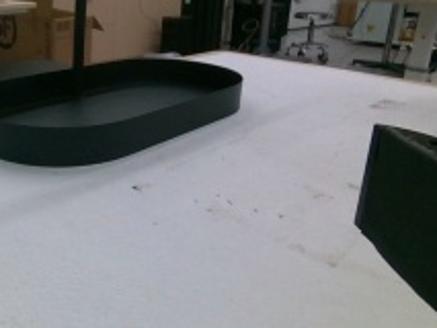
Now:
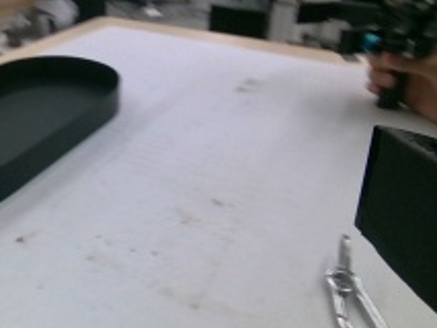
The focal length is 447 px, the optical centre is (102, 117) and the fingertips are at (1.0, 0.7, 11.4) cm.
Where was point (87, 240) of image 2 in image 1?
[206, 197]
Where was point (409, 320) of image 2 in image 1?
out of view
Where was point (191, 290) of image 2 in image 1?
[327, 250]
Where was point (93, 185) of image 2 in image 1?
[212, 158]
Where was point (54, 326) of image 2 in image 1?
[171, 255]
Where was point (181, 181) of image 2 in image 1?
[310, 166]
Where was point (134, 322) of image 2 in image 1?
[260, 266]
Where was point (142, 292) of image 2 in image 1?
[269, 243]
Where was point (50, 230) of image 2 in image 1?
[166, 184]
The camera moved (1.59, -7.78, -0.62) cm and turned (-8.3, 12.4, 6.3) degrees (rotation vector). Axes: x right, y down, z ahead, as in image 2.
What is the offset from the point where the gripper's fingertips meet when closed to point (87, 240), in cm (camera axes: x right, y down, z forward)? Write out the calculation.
In image 1: (206, 197)
Lens distortion: small
With the camera's turn undone = (206, 197) rotated by (8.3, -12.4, -6.3) degrees = (111, 124)
Parallax in y = 124 - 240 = -116 px
Pixels from centre = 124 - 117 = 7 px
Depth = (focal length × move down - pixels from centre × move ahead) / parallax = (447 × (-7.78) - 7 × (-0.62)) / (-116) = (-3477.66 - (-4.34)) / (-116) = -3473.32 / (-116) = 29.9 cm
Right of the camera = (x - centre x) × depth / focal length = (87 - 102) × 29.9 / 447 = -1.0 cm
Down from the camera = (y - centre y) × depth / focal length = (240 - 117) × 29.9 / 447 = 8.2 cm
From the fingertips = (right, down, depth) - fingertips = (-1.0, 8.2, 29.9) - (1.0, 0.7, 11.4) = (-2.0, 7.5, 18.5) cm
Between the fingers? no
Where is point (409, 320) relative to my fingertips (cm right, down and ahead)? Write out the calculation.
In image 1: out of view, so can't triangulate
Depth by eye ≈ 24.1 cm
Right of the camera ≈ 16.7 cm
Down from the camera ≈ 11.1 cm
From the fingertips = (right, down, depth) - fingertips = (16.7, 11.1, 24.1) - (1.0, 0.7, 11.4) = (15.7, 10.4, 12.7) cm
Between the fingers? no
